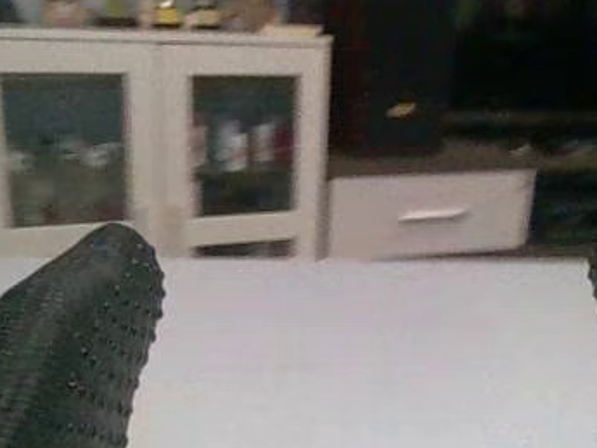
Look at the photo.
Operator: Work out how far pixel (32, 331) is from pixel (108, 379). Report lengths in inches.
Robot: Approximately 0.6 in.
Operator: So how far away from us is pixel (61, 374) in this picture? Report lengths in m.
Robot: The camera is 0.071 m from pixel (61, 374).
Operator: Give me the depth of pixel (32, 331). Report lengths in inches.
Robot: 2.8 in, roughly.
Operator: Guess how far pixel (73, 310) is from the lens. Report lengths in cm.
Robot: I'd say 7.6 cm.
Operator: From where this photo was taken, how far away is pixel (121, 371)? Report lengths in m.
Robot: Approximately 0.087 m.
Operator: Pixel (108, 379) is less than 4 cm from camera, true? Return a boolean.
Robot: false
